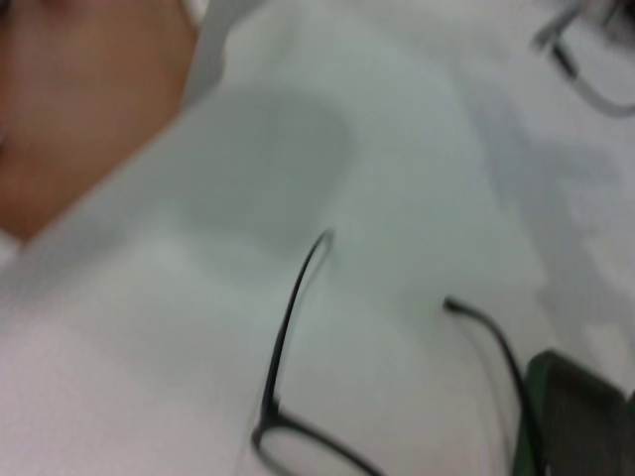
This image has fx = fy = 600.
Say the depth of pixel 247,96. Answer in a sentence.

That's 41.4cm.

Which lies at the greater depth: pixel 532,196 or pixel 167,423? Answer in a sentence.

Pixel 532,196 is more distant.

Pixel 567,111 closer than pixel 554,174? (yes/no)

No

